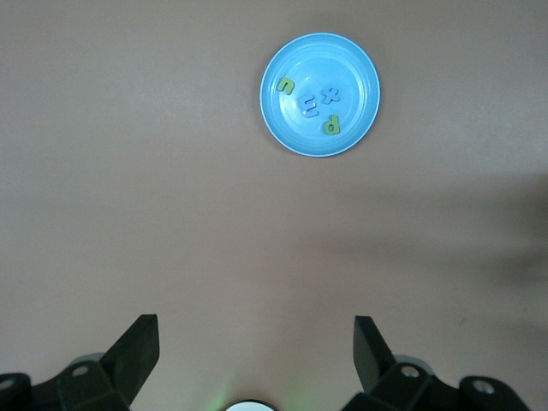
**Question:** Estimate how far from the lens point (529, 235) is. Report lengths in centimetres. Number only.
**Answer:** 60.3

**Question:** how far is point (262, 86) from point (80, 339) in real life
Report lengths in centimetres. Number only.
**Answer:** 64.6

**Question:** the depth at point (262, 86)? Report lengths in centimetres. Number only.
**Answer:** 55.7

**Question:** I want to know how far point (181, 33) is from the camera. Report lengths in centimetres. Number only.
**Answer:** 57.0

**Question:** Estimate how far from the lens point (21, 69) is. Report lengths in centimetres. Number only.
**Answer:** 59.9

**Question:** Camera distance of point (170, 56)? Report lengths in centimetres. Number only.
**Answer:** 57.9

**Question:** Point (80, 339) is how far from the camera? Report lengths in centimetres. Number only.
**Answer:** 70.7

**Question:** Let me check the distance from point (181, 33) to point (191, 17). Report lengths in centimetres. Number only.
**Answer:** 3.1

